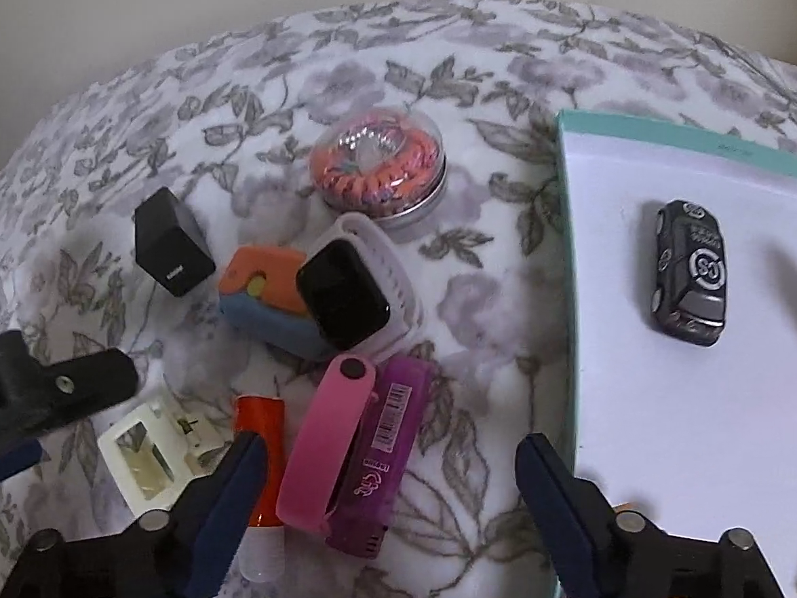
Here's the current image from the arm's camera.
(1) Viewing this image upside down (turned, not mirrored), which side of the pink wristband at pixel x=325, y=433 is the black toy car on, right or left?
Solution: Left.
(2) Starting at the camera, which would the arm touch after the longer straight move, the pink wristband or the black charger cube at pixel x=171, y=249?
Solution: The black charger cube.
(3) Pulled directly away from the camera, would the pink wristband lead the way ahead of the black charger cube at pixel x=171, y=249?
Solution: No.
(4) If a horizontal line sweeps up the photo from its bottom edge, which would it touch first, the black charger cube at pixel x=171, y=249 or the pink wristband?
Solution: The pink wristband.
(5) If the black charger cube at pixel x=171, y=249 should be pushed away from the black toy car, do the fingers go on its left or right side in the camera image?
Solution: Right.
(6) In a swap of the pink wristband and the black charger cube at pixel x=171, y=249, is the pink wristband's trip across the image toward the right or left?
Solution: Left.
